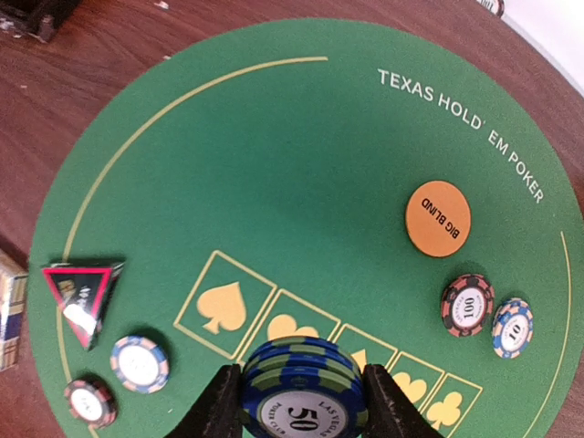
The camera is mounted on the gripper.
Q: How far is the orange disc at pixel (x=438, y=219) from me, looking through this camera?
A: 19 cm
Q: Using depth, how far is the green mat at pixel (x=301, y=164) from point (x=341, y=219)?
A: 4 cm
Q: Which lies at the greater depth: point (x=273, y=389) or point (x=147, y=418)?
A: point (x=147, y=418)
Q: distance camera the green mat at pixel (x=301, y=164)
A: 19 cm
